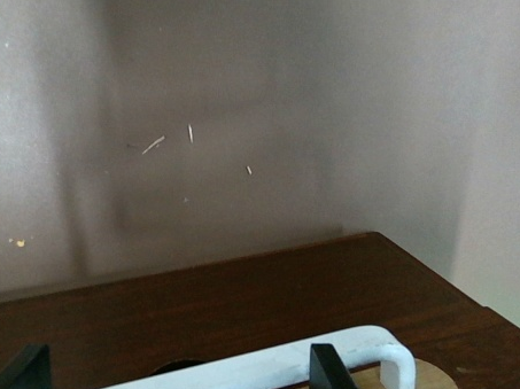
Does the white handle at 226,382 appear on the left or right relative to the tool tip?
Answer:
Right
